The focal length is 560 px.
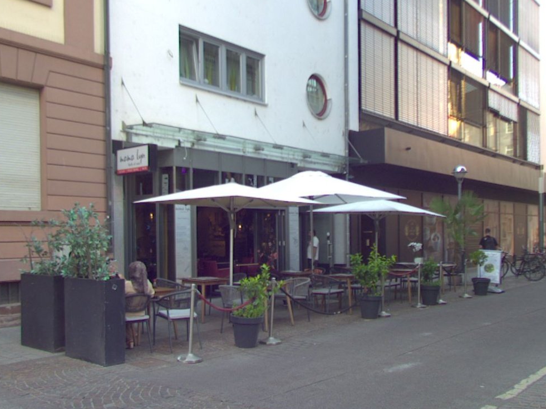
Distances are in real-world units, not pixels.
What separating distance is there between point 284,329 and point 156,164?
12.2 feet

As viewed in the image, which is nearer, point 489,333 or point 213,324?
point 489,333

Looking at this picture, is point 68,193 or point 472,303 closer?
point 68,193

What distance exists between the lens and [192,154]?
12.5 metres

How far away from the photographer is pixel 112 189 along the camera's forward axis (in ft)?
35.0

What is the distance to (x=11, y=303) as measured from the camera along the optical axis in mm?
9189

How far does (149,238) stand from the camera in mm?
13629

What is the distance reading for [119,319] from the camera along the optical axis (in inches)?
254

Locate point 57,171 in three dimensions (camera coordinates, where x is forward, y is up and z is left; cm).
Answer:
(983, 58, 389)

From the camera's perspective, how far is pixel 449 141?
23.5 meters

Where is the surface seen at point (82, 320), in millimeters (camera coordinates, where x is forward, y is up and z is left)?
(6481, -1353, 2281)

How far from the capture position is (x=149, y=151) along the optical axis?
9.99 m

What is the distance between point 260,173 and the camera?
560 inches

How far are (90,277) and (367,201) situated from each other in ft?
24.3

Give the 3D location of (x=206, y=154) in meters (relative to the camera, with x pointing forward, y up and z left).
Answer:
(12.84, 1.12, 1.53)

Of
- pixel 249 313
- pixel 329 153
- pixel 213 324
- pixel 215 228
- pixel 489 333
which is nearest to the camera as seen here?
pixel 249 313

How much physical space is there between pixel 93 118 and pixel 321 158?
296 inches

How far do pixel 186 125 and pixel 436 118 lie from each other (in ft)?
42.7

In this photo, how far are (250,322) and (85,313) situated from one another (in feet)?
7.17

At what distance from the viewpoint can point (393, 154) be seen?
668 inches

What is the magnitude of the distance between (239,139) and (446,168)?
9.63 metres

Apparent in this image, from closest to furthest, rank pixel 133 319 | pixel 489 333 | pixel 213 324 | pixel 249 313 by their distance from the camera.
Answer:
pixel 133 319
pixel 249 313
pixel 489 333
pixel 213 324
